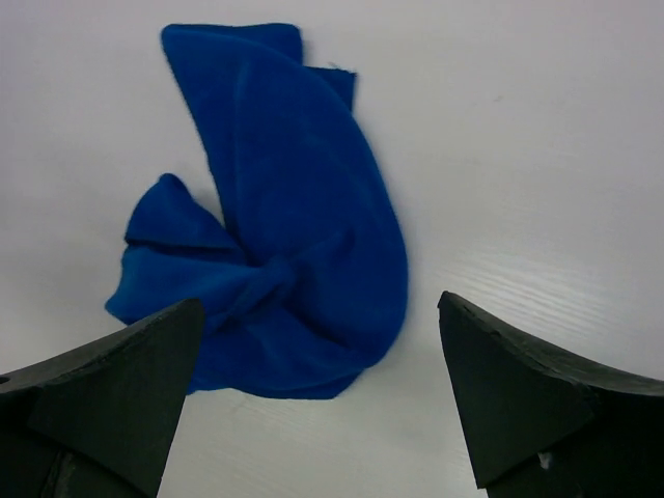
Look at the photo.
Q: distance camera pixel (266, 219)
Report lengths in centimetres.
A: 31.4 centimetres.
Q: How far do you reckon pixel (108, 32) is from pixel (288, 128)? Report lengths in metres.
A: 0.208 metres.
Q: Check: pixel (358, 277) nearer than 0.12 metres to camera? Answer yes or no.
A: No.
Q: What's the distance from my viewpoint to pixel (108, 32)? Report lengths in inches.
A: 14.6 inches.
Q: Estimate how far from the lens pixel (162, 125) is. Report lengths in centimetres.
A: 35.1 centimetres.
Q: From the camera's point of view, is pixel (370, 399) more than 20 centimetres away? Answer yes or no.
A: Yes.
